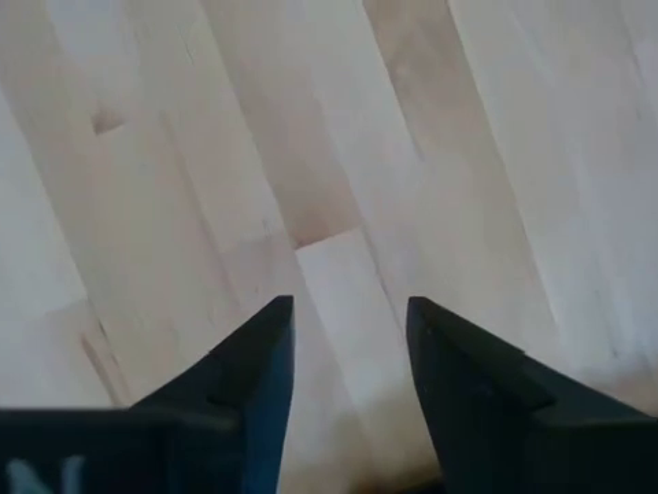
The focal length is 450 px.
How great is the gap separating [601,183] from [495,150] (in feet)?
0.23

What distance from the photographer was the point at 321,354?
29.5 cm

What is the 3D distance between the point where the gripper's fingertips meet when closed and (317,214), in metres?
0.18

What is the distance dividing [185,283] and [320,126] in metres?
0.13

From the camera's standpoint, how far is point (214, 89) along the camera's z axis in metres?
0.28

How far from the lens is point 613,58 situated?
27.8 cm

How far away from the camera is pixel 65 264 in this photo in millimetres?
287

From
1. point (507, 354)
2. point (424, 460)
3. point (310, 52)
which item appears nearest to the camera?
point (507, 354)

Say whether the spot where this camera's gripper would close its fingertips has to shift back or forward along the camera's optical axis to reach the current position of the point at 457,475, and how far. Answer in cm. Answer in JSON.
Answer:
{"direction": "back", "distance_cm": 2.9}

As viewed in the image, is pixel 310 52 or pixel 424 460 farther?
pixel 424 460

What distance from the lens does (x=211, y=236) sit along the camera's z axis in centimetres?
28.6

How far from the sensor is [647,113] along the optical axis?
28.2 centimetres

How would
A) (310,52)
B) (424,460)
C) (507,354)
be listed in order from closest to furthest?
1. (507,354)
2. (310,52)
3. (424,460)

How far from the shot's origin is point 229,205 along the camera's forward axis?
0.933 feet

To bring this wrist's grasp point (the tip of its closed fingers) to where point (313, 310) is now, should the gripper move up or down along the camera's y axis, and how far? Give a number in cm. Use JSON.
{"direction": "down", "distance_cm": 2.3}

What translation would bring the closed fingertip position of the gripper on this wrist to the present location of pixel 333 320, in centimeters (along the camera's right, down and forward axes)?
(-0.2, 2.9, 18.3)

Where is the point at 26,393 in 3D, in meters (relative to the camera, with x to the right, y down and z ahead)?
(-0.211, 0.102, 0.297)

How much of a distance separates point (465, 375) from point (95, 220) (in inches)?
10.88

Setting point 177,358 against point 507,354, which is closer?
point 507,354

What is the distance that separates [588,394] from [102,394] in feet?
1.02

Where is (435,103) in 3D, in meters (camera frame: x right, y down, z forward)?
(0.065, -0.088, 0.279)

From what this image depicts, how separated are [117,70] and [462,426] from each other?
0.29 meters

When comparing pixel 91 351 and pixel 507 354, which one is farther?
pixel 91 351

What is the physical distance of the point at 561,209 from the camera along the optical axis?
28.7 centimetres

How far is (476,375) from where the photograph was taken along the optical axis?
7.1cm

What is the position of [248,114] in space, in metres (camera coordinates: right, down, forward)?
(-0.051, -0.083, 0.279)

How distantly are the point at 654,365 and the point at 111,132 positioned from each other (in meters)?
0.38
